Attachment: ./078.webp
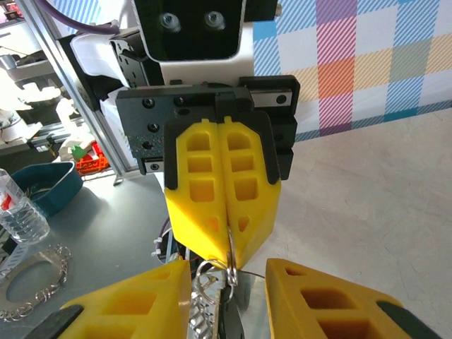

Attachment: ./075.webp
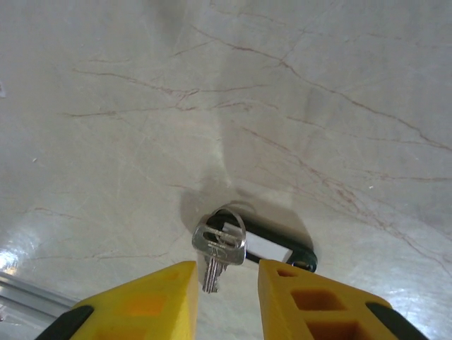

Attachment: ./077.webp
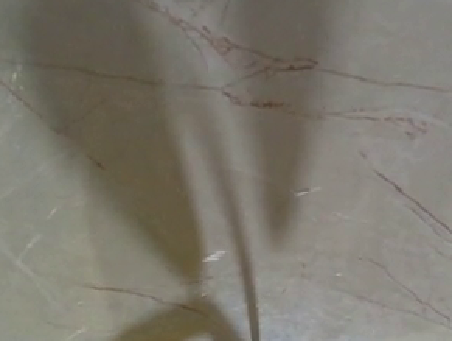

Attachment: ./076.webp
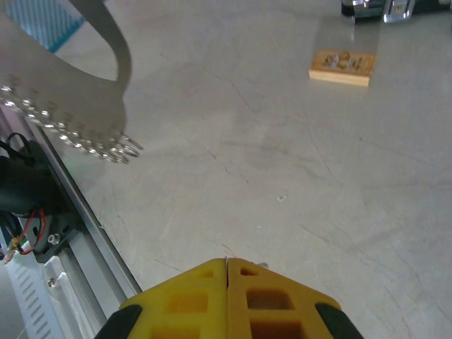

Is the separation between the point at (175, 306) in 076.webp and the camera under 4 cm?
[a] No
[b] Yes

[a]

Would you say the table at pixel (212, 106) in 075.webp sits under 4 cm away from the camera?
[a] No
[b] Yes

[a]

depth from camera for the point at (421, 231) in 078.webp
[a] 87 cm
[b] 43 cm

[b]

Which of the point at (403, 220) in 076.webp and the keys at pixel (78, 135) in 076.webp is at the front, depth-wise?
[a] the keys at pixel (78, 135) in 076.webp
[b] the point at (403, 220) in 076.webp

[a]

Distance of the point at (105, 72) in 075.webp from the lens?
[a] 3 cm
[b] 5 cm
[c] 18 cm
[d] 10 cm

[d]

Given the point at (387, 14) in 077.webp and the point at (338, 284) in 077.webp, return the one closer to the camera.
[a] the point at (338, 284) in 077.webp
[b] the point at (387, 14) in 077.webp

[b]

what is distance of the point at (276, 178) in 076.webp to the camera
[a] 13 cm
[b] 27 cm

[b]

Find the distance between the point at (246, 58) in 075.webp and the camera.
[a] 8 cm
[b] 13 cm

[a]

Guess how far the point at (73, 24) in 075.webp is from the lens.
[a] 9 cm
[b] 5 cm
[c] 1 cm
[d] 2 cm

[a]

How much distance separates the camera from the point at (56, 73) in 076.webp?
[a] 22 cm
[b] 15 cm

[b]

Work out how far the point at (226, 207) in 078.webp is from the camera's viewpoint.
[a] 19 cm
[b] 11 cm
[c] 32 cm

[b]

